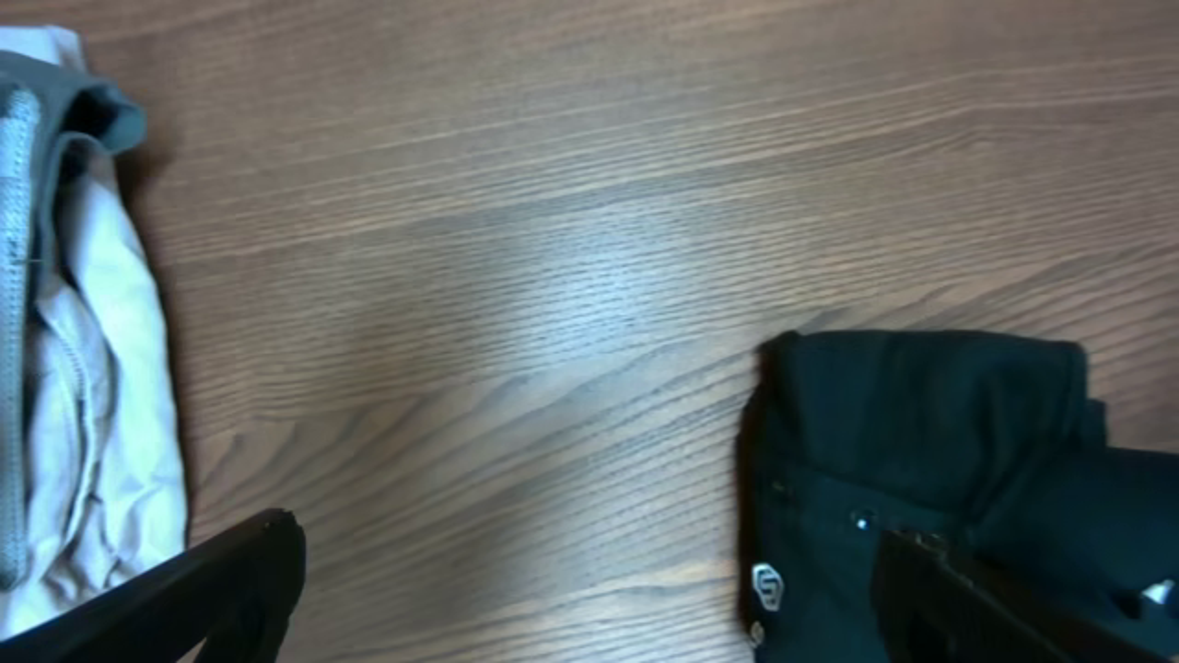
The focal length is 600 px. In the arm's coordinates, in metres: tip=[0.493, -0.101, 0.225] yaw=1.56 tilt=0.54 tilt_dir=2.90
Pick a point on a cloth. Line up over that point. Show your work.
Cloth: pixel (104, 470)
Spot straight below the gripper: (530, 423)
Error right in the picture ≈ -0.191 m
Error up in the picture ≈ -0.019 m
Picture right, in the arm's axes = (cos(yaw), sin(yaw)) = (cos(1.56), sin(1.56)) = (0.011, 1.000)
Picture up, in the arm's axes = (-sin(yaw), cos(yaw)) = (-1.000, 0.011)
Move = error right * picture right + error up * picture up = -0.191 * (0.011, 1.000) + (-0.019) * (-1.000, 0.011) = (0.017, -0.191) m
New position = tip + move = (0.493, -0.101) + (0.017, -0.191) = (0.510, -0.292) m
Distance to move = sqrt(0.017^2 + (-0.191)^2) = 0.192 m
Lined up to begin with (within 0.02 m)? 0.192 >= 0.02, so no
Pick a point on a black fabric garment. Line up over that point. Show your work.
Black fabric garment: pixel (927, 431)
Spot straight below the gripper: (530, 423)
Error right in the picture ≈ 0.199 m
Error up in the picture ≈ -0.002 m
Picture right, in the arm's axes = (cos(yaw), sin(yaw)) = (cos(1.56), sin(1.56)) = (0.011, 1.000)
Picture up, in the arm's axes = (-sin(yaw), cos(yaw)) = (-1.000, 0.011)
Move = error right * picture right + error up * picture up = 0.199 * (0.011, 1.000) + (-0.002) * (-1.000, 0.011) = (0.004, 0.199) m
New position = tip + move = (0.493, -0.101) + (0.004, 0.199) = (0.497, 0.098) m
Distance to move = sqrt(0.004^2 + 0.199^2) = 0.199 m
Lined up to begin with (within 0.02 m)? 0.199 >= 0.02, so no
